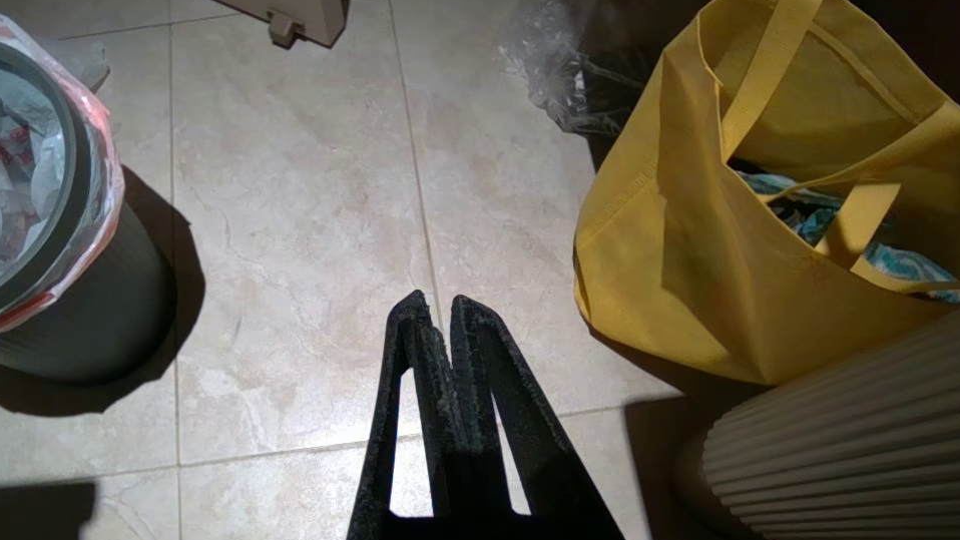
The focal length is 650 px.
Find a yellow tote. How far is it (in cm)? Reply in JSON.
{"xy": [789, 89], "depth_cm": 46.9}
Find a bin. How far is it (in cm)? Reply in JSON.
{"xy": [98, 330], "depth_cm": 62.7}
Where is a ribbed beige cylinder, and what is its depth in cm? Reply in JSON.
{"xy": [869, 462], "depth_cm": 37.9}
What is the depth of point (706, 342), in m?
0.585
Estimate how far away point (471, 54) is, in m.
0.827
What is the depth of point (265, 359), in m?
0.734
